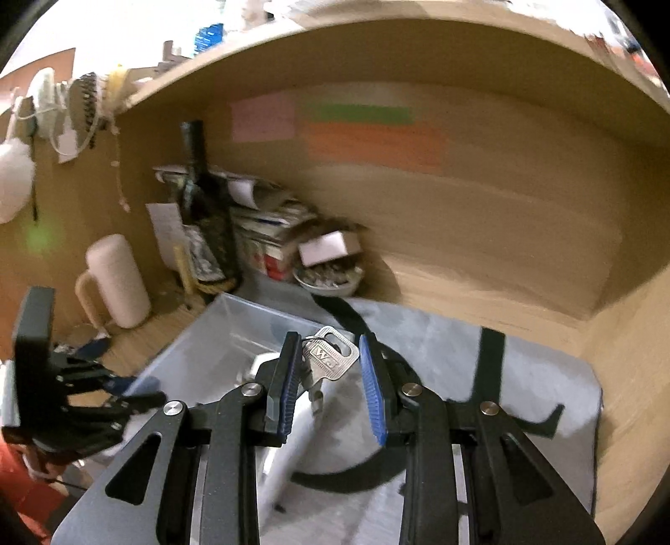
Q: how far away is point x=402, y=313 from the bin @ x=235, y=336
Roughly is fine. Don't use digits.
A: Twenty-four centimetres
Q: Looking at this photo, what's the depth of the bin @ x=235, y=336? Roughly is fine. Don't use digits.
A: Thirty-two centimetres
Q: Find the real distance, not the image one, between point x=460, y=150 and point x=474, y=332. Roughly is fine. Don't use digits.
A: Twenty-five centimetres
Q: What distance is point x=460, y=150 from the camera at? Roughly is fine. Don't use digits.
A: Twenty-eight centimetres
